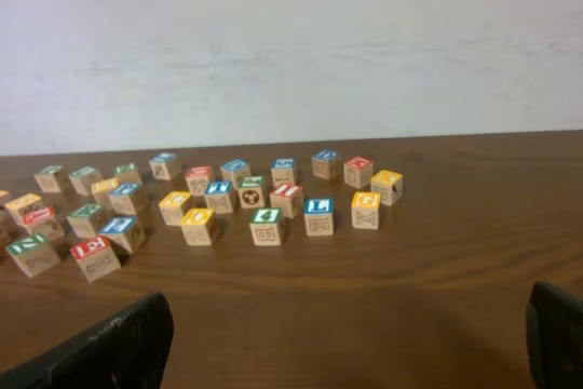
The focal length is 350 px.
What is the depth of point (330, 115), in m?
0.606
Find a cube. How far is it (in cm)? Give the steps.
Pixel: (94, 255)
Endpoints: (87, 241), (104, 274)
Apparent size = √((104 − 87)² + (274 − 241)²) = 37 px
Real size ≈ 3.7 cm
Distance from the camera = focal length × real size / apparent size = 350 × 3.7 / 37 = 35.0 cm
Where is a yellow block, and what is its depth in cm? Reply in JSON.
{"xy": [365, 199], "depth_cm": 39.7}
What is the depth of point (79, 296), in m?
0.335
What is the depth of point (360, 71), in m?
0.568
